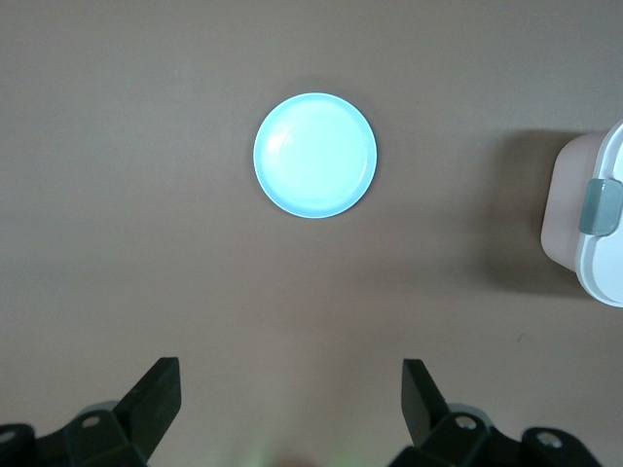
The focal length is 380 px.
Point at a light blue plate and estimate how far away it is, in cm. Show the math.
Pixel: (314, 151)
Edges: (315, 93), (315, 217)
Size in pixels = 217 - 93 = 124 px
Actual size: about 18.4 cm
Distance = focal length * actual size / size in pixels = 380 * 18.4 / 124 = 56.4 cm
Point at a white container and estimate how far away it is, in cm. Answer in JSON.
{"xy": [582, 231], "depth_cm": 44.5}
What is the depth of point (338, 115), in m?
0.562
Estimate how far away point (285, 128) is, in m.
0.570
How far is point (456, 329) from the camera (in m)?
0.628
